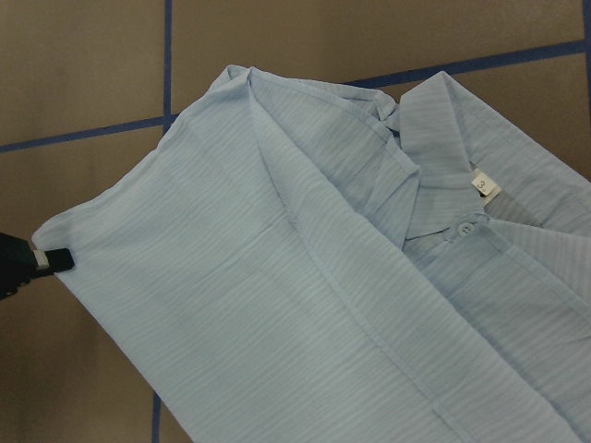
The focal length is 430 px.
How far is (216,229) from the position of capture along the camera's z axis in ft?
1.321

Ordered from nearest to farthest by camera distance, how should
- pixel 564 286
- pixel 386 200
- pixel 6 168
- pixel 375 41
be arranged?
1. pixel 564 286
2. pixel 386 200
3. pixel 375 41
4. pixel 6 168

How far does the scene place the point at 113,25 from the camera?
1.693ft

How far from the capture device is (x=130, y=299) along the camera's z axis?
17.01 inches

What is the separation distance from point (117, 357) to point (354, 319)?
275 mm

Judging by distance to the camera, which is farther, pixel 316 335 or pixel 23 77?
pixel 23 77

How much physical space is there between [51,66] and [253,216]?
38.1 cm

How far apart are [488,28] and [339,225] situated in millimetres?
197

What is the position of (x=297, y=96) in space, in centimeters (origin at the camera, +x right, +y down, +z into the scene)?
(0.1, -11.2, 38.7)

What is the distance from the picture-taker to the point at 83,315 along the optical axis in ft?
1.606

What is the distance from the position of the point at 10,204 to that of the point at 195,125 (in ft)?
1.053

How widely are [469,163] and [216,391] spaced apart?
29.1cm

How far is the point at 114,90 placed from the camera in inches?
19.77

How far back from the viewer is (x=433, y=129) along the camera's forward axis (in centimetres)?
33.6

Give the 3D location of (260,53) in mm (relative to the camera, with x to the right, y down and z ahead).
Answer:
(-35, -165, 422)

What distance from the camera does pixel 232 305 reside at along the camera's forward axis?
388 millimetres

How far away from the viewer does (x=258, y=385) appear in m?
0.372

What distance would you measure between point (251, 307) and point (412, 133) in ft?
0.666

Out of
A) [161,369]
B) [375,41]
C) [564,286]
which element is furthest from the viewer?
[161,369]

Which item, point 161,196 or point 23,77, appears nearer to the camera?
point 161,196

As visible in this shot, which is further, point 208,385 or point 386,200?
point 208,385

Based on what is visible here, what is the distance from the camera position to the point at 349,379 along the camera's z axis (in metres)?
0.344

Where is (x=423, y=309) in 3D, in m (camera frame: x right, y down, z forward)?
(0.096, 0.068, 0.325)
